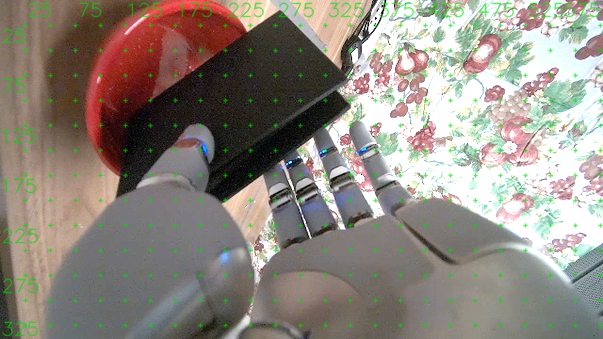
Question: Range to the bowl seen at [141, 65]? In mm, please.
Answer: 189mm.

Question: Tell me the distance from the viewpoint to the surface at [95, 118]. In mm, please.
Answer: 125mm.

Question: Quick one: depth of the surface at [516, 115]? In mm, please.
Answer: 574mm.

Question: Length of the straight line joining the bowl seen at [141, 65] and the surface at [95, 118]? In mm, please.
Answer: 91mm.

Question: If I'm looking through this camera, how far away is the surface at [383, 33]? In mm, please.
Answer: 671mm.

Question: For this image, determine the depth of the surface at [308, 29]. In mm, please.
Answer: 389mm.

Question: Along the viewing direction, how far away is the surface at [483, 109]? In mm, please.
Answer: 598mm.

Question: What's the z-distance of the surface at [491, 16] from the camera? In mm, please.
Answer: 556mm.

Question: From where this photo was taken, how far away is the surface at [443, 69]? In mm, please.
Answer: 620mm.

